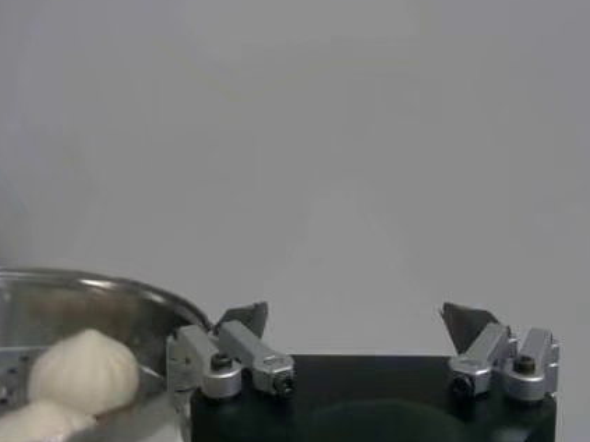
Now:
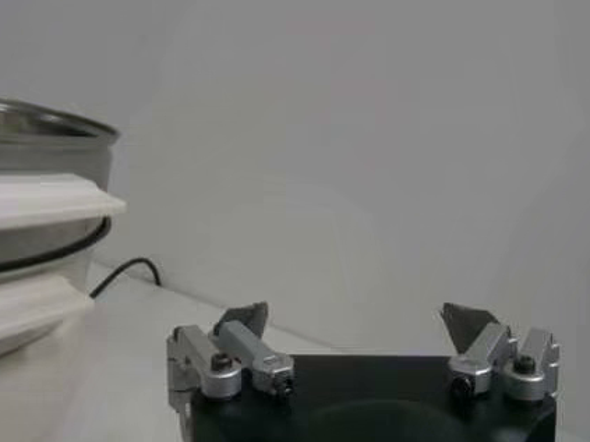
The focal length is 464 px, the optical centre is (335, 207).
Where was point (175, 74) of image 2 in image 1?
[270, 212]
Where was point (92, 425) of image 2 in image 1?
out of view
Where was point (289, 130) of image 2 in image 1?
[389, 273]
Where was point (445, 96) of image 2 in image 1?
[570, 242]
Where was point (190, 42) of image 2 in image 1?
[284, 180]
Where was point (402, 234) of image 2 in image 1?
hidden
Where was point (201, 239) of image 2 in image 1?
hidden
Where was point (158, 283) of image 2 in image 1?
hidden
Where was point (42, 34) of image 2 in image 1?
[149, 172]
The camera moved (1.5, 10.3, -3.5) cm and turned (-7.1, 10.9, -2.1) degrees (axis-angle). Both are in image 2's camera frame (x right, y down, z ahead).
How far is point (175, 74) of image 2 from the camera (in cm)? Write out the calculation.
In image 1: (270, 212)
Lens distortion: small
Corrected for the turn = (270, 212) rotated by (7.1, -10.9, 2.1) degrees = (176, 149)
Shift in y = 149 - 74 = 75 px
Pixels from centre = 149 - 207 = -58 px
Depth = (focal length · move down - pixels from centre · move ahead) / shift = (464 · 10.3 - (-58) · (-3.5)) / 75 = (4779.2 - 203) / 75 = 4576.2 / 75 = 61.0 cm
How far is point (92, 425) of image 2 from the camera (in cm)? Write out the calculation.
In image 1: out of view, so can't triangulate
Depth ≈ 33.5 cm
